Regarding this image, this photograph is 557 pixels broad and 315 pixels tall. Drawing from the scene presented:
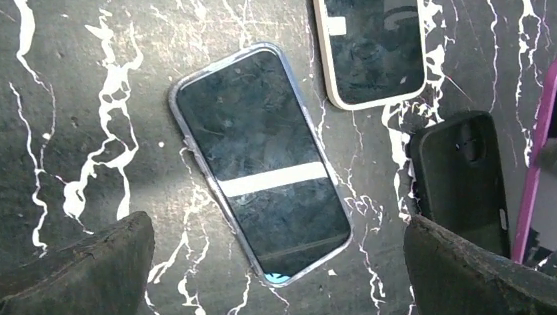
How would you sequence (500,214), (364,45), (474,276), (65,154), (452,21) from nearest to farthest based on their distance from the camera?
(474,276), (65,154), (364,45), (452,21), (500,214)

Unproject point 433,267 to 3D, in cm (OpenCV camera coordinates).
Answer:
(4.3, 3.1, 11.9)

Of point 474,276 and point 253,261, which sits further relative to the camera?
point 253,261

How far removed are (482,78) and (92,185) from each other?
0.292 m

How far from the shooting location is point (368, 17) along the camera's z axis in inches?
11.28

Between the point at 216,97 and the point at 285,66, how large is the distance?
47 millimetres

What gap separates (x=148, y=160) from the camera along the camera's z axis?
0.258m

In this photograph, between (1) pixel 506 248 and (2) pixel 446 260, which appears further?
(1) pixel 506 248

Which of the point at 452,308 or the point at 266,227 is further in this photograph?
the point at 266,227

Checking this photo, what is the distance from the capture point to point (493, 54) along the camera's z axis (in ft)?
1.110

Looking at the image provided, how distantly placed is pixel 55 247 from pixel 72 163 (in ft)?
0.162

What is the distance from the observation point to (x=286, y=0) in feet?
0.902

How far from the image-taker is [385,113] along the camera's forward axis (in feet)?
1.020

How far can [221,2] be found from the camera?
0.261 meters

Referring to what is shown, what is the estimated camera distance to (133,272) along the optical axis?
0.130 meters

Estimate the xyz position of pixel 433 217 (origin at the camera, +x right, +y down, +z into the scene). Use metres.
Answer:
(0.120, 0.047, 0.332)

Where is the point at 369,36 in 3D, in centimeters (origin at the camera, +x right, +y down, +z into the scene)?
(6.0, -8.0, 28.8)

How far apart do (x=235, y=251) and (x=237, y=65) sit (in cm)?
11.9

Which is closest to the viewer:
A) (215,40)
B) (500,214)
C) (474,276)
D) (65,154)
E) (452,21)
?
(474,276)

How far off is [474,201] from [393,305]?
10.8 cm

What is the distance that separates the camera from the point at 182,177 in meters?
0.266

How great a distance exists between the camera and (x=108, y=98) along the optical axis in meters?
0.246

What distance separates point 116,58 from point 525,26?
1.021 ft
